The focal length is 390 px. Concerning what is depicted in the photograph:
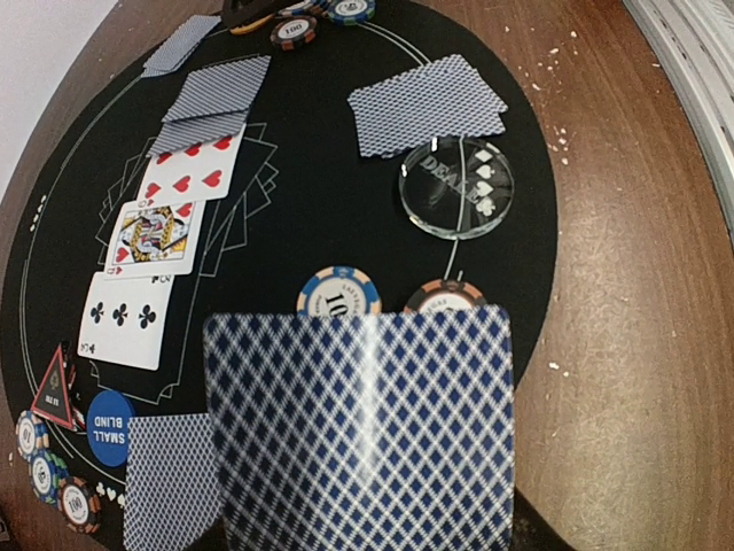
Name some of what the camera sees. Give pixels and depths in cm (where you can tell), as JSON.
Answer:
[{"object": "clear Dealer button", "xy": [455, 186]}, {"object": "Small Blind button", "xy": [110, 427], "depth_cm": 18.9}, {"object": "blue-backed playing card", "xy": [361, 436], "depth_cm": 6.1}]

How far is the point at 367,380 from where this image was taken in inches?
2.48

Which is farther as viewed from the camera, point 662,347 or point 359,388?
point 662,347

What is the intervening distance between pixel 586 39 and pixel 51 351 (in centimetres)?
47.4

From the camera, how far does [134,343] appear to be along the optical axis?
0.676 feet

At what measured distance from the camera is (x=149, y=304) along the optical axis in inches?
8.36

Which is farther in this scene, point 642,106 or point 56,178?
point 56,178

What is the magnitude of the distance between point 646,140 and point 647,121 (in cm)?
1.9

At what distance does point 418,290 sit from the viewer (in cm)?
17.1

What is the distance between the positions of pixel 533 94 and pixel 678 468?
9.06 inches

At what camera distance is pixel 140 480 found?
175mm

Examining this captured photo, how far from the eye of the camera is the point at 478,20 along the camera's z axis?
0.801 feet

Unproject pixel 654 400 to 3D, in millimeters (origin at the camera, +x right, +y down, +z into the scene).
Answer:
(134, 54, 148)

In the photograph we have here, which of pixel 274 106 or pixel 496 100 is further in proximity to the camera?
pixel 274 106

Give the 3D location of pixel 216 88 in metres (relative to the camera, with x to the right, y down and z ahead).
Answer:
(-0.130, -0.160, 0.266)

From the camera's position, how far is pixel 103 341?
212 mm

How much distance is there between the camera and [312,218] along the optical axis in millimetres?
208

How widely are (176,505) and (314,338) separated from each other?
184mm
